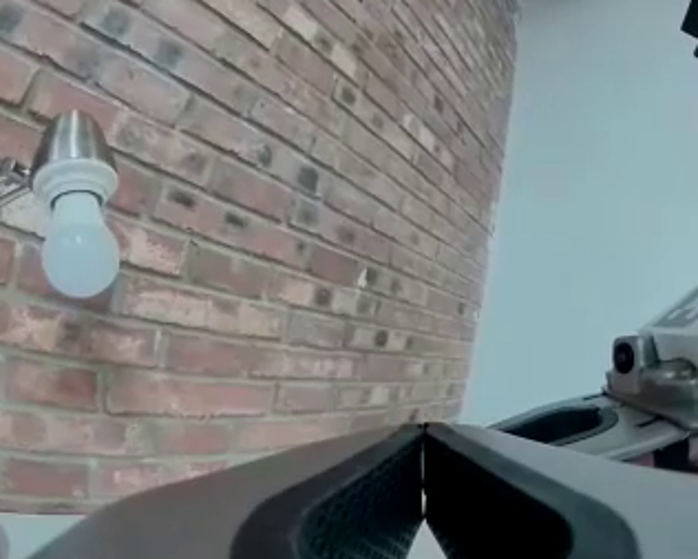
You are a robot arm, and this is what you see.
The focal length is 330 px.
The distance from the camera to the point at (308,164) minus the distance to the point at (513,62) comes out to -21.3 inches.
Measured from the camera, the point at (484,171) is 37.3 inches away.
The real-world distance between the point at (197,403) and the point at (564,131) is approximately 48.3 inches.
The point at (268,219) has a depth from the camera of 19.7 inches.
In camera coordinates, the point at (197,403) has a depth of 17.6 inches.
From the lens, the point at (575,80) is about 35.6 inches away.
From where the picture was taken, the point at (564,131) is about 35.7 inches away.
